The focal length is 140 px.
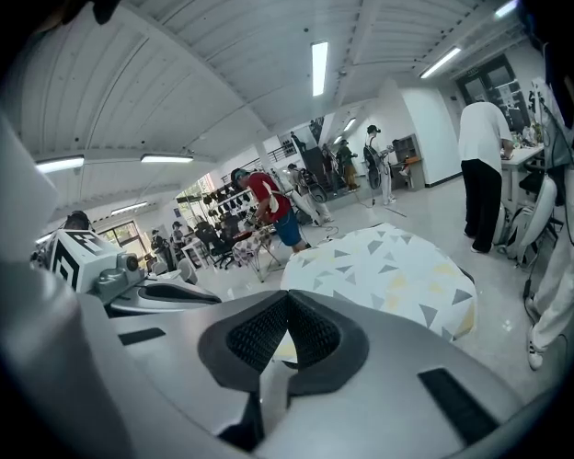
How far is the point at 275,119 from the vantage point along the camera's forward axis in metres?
3.291

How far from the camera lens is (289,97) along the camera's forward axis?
245.1cm

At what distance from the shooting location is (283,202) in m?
1.651

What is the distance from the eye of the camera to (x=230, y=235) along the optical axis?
338.1 centimetres

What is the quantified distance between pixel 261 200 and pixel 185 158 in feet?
8.552

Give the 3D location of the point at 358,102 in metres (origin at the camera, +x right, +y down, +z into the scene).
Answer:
(2.104, -3.744, 2.952)

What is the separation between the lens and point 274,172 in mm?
1655

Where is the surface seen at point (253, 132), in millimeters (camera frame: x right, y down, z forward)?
(-1024, -2892, 3628)

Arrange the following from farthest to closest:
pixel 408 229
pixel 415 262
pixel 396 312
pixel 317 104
1. pixel 317 104
2. pixel 408 229
3. pixel 415 262
4. pixel 396 312

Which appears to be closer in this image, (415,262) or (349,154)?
(415,262)

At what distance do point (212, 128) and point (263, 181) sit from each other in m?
2.438

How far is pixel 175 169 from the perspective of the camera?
3.405m

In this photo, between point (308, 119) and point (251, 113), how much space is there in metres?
1.833

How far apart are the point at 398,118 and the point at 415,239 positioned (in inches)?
163.75

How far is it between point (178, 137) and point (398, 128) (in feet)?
17.681

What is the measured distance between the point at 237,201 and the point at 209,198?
0.973 m

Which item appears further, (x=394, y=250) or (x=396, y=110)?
(x=396, y=110)

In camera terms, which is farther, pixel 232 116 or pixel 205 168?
pixel 205 168

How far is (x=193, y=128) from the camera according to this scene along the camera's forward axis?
7.262 feet

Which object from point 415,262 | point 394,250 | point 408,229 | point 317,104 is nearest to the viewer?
point 415,262

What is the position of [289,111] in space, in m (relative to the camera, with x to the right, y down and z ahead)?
(0.049, -3.186, 3.094)

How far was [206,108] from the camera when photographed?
183.3 centimetres

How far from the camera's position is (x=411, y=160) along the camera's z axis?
2.450 metres
